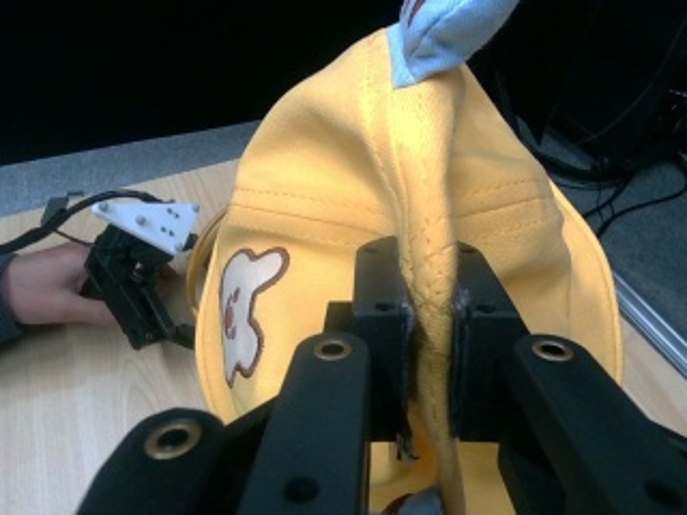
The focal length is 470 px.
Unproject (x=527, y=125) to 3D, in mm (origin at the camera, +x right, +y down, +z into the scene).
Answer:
(592, -425, 1468)

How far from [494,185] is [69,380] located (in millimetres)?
442

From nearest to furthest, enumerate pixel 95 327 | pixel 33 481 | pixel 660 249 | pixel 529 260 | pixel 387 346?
pixel 387 346, pixel 529 260, pixel 33 481, pixel 95 327, pixel 660 249

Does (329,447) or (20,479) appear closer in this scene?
(329,447)

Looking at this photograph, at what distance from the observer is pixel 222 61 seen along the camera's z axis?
4.650 feet

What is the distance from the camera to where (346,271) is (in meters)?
0.134

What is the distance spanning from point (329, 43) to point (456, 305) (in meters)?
1.571

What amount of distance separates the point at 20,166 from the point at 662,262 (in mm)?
2022

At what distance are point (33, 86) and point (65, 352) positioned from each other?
3.869 ft

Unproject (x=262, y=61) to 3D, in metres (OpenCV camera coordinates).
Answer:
(-0.248, -0.610, 1.460)

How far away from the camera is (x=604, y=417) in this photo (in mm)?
56

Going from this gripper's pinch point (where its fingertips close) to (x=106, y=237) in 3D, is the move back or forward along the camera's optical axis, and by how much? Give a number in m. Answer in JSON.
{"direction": "forward", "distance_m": 0.289}

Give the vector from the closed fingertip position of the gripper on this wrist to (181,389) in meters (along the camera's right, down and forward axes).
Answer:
(-0.159, 0.112, 0.313)

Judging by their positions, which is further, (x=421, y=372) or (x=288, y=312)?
(x=288, y=312)

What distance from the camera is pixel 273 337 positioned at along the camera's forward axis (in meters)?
0.134

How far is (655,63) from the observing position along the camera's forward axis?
1.155 m

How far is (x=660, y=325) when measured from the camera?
1189mm

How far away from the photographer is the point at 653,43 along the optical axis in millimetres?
1140

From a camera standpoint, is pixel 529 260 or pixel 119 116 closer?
pixel 529 260

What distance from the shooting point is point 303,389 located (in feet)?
0.206

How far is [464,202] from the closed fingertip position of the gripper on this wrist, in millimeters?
26

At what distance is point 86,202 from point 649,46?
1348 mm

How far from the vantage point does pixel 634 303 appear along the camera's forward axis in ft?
4.059

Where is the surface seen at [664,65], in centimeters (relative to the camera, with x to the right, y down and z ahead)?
(82.0, -49.2, 114.0)

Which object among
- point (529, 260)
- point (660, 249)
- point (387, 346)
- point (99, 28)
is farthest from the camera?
point (660, 249)

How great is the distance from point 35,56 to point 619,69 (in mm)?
1570

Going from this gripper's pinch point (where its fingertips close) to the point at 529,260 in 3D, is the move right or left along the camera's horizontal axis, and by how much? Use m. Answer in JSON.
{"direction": "right", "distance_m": 0.036}
